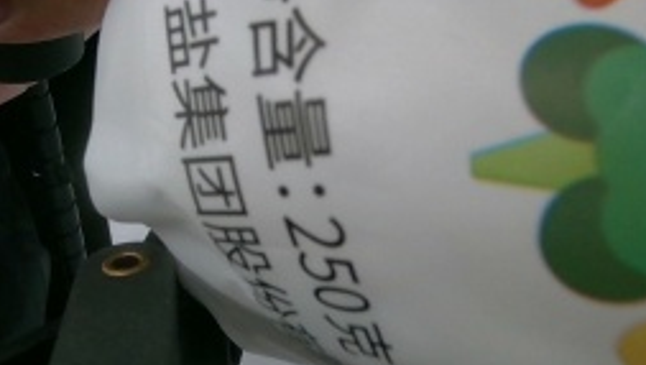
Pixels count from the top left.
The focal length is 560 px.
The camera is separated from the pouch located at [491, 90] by 5 cm.
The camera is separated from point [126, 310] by 8 cm.
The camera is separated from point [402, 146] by 6 cm.
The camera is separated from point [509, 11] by 5 cm.
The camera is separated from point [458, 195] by 6 cm.
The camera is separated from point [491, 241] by 6 cm.
